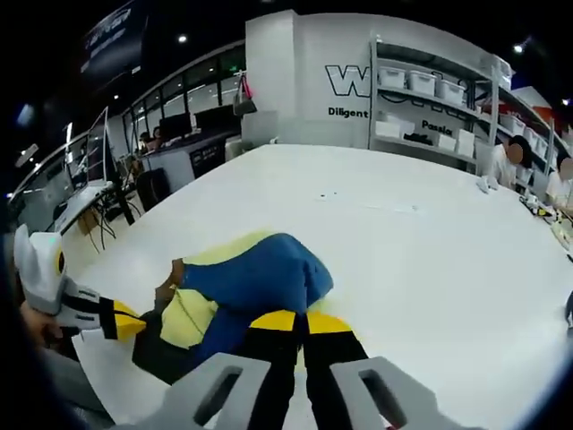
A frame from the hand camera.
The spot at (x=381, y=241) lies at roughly 24.2 centimeters from the camera.
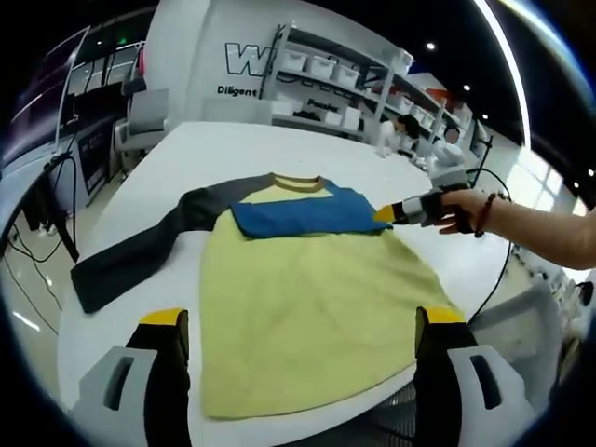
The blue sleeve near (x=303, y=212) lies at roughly 35.1 centimeters from the camera.
